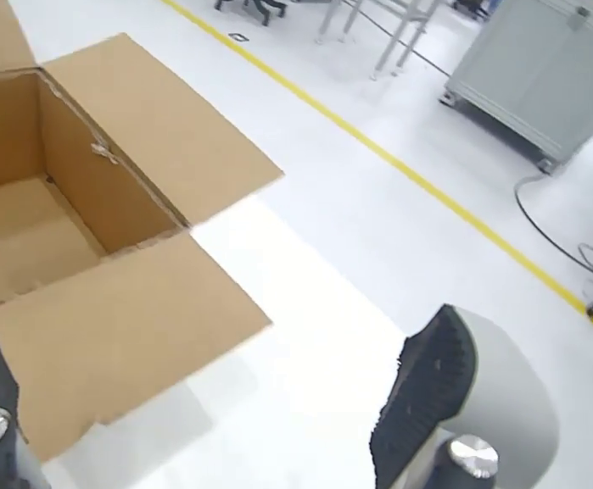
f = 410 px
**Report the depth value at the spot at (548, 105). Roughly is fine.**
10 feet

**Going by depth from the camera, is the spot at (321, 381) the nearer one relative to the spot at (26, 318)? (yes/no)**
no

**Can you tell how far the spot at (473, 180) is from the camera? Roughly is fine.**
9 feet

